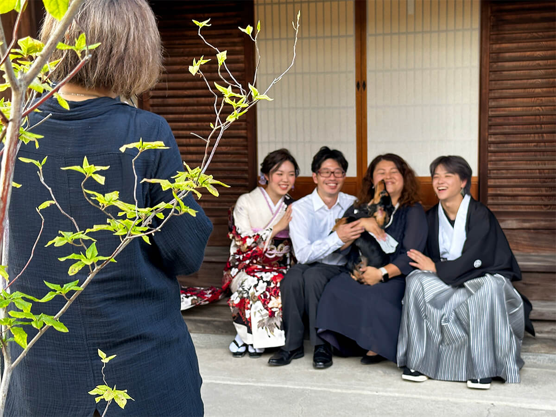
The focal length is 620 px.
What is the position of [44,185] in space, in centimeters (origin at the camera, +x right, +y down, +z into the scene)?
(-45, -4, 118)

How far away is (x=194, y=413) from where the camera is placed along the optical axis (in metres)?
1.37

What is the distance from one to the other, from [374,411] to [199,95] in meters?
2.66

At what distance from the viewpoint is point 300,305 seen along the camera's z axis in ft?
12.5

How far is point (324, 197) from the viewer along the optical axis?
13.6 feet

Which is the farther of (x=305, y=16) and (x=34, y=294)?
(x=305, y=16)

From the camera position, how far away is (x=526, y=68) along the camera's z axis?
4.11 m

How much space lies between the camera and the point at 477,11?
4.21m

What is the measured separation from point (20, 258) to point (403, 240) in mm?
2960

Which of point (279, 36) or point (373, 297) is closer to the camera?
point (373, 297)

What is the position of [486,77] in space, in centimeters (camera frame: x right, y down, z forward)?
(143, -90, 421)

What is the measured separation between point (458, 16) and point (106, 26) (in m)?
3.60

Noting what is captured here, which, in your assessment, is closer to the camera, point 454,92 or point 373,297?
point 373,297

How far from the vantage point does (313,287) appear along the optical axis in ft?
12.4

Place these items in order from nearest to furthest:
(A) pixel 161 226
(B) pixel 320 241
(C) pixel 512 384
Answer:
(A) pixel 161 226, (C) pixel 512 384, (B) pixel 320 241

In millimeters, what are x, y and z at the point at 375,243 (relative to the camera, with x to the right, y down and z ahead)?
(625, 223, 3930)

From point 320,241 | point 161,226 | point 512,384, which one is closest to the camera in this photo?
point 161,226

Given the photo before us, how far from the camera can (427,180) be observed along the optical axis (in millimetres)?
4441

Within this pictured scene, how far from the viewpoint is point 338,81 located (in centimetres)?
452

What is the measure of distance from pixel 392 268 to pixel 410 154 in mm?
1055

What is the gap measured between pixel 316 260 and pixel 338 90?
4.40 ft

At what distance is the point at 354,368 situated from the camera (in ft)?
11.9

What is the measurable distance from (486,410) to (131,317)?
7.72 feet
